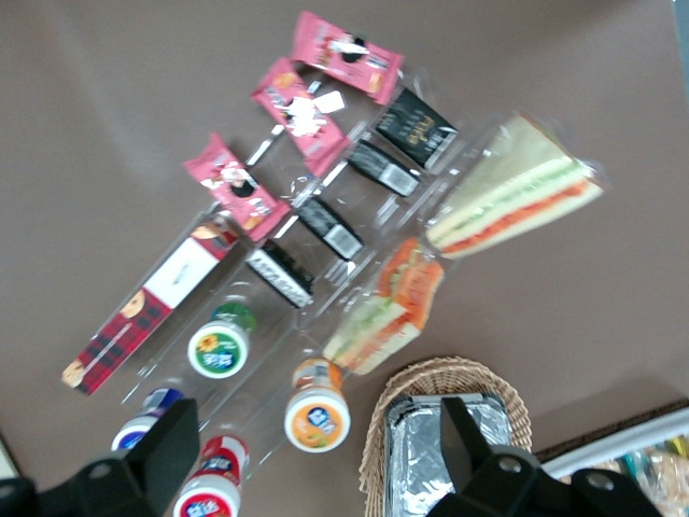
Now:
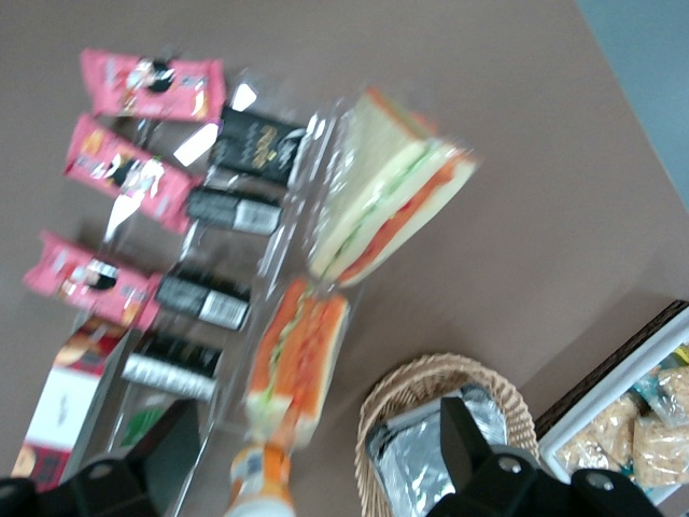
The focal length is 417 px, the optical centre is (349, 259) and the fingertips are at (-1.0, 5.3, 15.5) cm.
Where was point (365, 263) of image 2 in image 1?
[474, 242]
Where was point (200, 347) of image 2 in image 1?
[303, 268]
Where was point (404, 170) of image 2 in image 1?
[545, 177]
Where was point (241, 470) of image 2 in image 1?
[309, 371]
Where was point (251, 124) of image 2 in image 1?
[415, 110]
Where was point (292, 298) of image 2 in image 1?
[406, 249]
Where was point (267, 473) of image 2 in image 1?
[331, 379]
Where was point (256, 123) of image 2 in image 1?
[421, 111]
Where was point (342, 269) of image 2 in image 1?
[453, 242]
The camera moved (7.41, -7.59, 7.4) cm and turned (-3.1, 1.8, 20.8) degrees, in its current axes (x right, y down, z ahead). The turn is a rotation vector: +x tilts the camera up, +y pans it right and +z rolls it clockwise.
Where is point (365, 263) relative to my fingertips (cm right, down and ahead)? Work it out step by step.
Match in image 1: (474, 242)
Lens distortion: small
With the camera's turn undone = (474, 242) rotated by (3.1, -1.8, -20.8) degrees = (443, 179)
Parallax in y = 179 − 263 = -84 px
Pixels from centre = 179 − 259 = -80 px
Depth = (focal length × move down − pixels from centre × move ahead) ÷ parallax = (417 × (-7.59) − (-80) × 7.4) ÷ (-84) = (-3165.03 − (-592)) ÷ (-84) = -2573.03 ÷ (-84) = 30.6 cm
Right of the camera = (x − centre x) × depth ÷ focal length = (365 − 349) × 30.6 ÷ 417 = 1.2 cm
Down from the camera = (y − centre y) × depth ÷ focal length = (263 − 259) × 30.6 ÷ 417 = 0.3 cm
Offset = (right, down, depth) − fingertips = (1.2, 0.3, 30.6) − (-1.0, 5.3, 15.5) = (2.2, -5.0, 15.1) cm
Would closing now pinch that exact spot? no
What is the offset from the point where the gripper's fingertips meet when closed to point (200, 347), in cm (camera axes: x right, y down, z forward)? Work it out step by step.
Match in image 1: (303, 268)
Lens distortion: small
With the camera's turn undone = (303, 268) rotated by (3.1, -1.8, -20.8) degrees = (292, 264)
Parallax in x = 292 − 200 = 92 px
Pixels from centre = 292 − 349 = -57 px
Depth = (focal length × move right − pixels from centre × move ahead) ÷ parallax = (417 × 7.41 − (-57) × 7.4) ÷ 92 = (3089.97 − (-421.8)) ÷ 92 = 3511.77 ÷ 92 = 38.2 cm
Right of the camera = (x − centre x) × depth ÷ focal length = (200 − 349) × 38.2 ÷ 417 = -13.6 cm
Down from the camera = (y − centre y) × depth ÷ focal length = (347 − 259) × 38.2 ÷ 417 = 8.1 cm
Offset = (right, down, depth) − fingertips = (-13.6, 8.1, 38.2) − (-1.0, 5.3, 15.5) = (-12.6, 2.8, 22.7) cm
Would closing now pinch that exact spot? no
